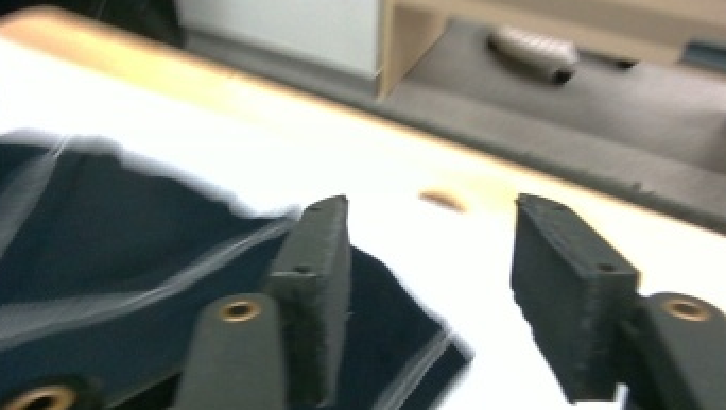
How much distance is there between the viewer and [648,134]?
145.0cm

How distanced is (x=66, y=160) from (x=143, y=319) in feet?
0.529

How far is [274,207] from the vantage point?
316 mm

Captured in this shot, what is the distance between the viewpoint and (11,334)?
245 millimetres

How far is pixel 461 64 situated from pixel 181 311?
166.1 cm

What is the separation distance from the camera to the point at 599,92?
5.329 feet

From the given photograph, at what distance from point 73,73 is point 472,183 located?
1.212 ft

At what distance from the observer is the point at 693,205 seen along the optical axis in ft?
4.000

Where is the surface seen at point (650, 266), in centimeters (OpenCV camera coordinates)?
(20.2, 4.3, 31.0)

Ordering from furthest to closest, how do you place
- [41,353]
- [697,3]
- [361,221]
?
[697,3] → [361,221] → [41,353]

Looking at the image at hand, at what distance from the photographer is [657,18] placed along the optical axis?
1056 mm

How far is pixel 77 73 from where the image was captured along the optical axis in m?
0.431

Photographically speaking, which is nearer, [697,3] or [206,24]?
[697,3]

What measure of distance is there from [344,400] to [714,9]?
123.7cm

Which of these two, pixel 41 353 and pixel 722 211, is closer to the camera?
pixel 41 353

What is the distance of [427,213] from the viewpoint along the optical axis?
0.315 metres

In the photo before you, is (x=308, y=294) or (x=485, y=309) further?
(x=485, y=309)

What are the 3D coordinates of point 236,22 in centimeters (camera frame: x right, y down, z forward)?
(-43.9, -63.9, 163.4)

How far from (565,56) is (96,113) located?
5.275 feet

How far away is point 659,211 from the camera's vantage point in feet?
3.935

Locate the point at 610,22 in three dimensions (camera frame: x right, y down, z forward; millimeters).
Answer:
(621, -459, 1112)

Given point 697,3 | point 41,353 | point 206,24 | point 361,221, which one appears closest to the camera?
point 41,353

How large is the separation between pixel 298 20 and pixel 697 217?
132.4 centimetres
